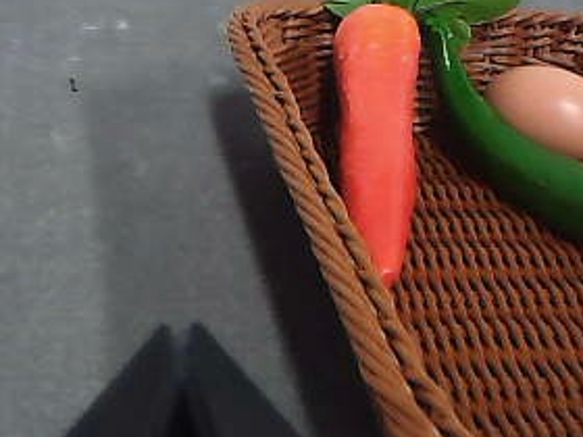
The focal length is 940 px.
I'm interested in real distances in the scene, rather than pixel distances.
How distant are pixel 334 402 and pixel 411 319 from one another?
4.4cm

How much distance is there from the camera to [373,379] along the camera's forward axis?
243mm

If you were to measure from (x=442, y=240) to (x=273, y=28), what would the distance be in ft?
0.395

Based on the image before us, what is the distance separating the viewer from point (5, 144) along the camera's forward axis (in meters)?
0.412

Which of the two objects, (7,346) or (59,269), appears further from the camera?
(59,269)

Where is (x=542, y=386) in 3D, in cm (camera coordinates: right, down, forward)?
(7.9, 5.3, 32.3)

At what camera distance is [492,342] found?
0.338 meters

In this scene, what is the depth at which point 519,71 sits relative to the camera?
44.7cm

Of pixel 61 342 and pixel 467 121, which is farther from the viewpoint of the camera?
pixel 467 121

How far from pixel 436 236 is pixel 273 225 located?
0.211 feet

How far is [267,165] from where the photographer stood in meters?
0.432

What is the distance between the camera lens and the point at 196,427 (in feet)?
0.343

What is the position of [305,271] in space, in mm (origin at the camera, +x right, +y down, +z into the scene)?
(5, 20, 370)

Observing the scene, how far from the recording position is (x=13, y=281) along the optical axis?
1.105ft

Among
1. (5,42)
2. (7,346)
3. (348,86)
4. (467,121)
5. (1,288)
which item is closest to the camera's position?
(7,346)

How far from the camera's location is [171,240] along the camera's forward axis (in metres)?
0.373

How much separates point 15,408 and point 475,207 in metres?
0.210

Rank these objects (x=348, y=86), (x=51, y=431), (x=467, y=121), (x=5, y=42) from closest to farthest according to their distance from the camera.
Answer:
1. (x=51, y=431)
2. (x=348, y=86)
3. (x=467, y=121)
4. (x=5, y=42)

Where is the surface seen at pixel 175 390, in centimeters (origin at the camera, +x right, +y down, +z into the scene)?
(-1.3, 1.9, 10.6)

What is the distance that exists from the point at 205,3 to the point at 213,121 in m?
0.161

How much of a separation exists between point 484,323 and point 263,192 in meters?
0.114

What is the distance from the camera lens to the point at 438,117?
44.4cm

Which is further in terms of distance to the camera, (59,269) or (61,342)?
(59,269)
